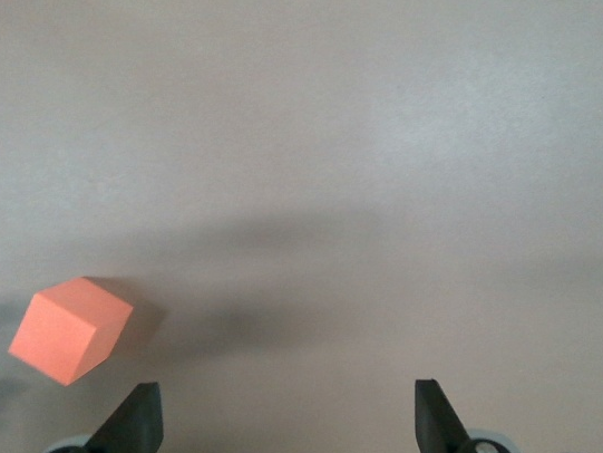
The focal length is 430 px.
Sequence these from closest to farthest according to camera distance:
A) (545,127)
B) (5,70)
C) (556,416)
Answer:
(545,127), (556,416), (5,70)

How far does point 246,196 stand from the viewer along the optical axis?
39.0 cm

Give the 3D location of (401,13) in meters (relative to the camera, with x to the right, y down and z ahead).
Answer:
(0.083, -0.177, 0.355)

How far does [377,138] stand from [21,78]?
13.02 inches

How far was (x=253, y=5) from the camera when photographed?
0.370 m

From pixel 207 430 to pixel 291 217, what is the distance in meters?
0.225

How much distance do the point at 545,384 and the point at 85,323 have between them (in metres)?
0.399

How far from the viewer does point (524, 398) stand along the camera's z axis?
14.86 inches

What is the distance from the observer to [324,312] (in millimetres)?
392

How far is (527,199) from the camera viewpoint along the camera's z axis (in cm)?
35.8

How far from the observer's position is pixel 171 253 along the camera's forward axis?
15.94 inches

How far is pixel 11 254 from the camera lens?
42.6cm

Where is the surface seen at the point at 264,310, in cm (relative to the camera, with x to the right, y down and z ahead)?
(-3.4, 7.8, 39.9)

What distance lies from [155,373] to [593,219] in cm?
42.1

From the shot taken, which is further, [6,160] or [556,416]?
[6,160]

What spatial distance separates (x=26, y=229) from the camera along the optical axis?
1.382 feet

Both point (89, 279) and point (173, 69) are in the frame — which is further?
point (89, 279)

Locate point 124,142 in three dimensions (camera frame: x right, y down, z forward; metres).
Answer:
(-0.162, -0.077, 0.399)

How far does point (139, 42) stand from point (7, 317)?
29.7 centimetres

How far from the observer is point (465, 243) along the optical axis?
0.369 meters

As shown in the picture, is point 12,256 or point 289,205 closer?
point 289,205

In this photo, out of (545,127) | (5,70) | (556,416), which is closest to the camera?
(545,127)

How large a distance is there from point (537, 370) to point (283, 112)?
0.321 metres
